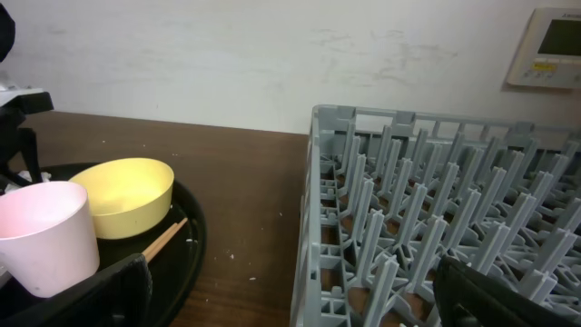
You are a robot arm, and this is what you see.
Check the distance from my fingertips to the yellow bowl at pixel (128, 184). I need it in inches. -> 14.5 inches
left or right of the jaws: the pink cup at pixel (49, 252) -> left
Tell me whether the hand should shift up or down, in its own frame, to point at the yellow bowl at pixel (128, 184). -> down
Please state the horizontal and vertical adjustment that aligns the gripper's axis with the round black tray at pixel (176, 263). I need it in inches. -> left by 4.6 inches; down by 5.9 inches
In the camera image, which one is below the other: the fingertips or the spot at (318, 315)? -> the spot at (318, 315)
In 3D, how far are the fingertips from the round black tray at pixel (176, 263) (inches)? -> 9.8 inches
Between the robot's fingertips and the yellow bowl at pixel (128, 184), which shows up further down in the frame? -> the robot's fingertips
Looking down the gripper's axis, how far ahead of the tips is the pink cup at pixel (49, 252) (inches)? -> 4.2 inches
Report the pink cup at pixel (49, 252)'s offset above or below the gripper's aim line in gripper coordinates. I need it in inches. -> down by 3.5 inches
